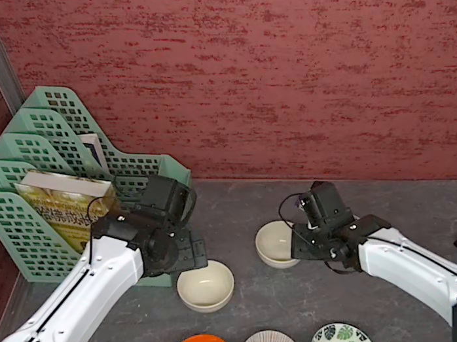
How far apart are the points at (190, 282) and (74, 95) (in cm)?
48.7
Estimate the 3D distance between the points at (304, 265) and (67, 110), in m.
0.644
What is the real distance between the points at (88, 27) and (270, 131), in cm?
45.2
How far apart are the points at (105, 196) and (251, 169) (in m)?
0.494
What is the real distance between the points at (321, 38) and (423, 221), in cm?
49.9
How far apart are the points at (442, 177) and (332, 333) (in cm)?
59.5
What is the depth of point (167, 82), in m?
1.041
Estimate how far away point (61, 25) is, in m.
0.943
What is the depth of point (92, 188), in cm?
84.6
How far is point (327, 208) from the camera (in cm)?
75.1
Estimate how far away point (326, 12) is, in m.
0.917
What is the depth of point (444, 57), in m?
0.993
